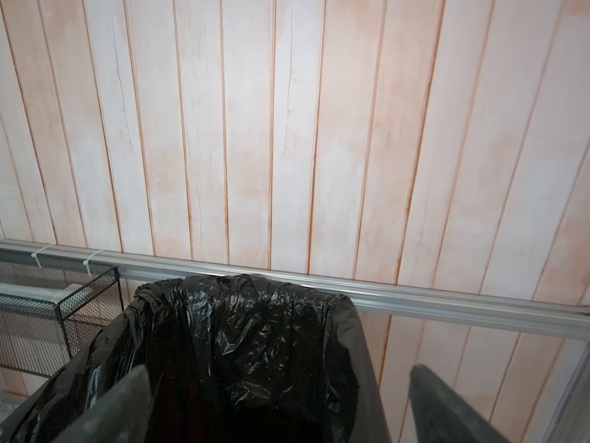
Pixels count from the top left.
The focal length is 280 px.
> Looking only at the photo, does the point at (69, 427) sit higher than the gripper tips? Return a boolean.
False.
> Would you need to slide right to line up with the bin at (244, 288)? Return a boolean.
false
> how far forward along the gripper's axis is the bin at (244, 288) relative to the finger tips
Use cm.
25.7 centimetres from the fingertips.
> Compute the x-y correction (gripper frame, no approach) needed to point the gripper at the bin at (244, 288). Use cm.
You'd move 4.4 centimetres left and 17.3 centimetres down.
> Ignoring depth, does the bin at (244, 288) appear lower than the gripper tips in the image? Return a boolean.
False.
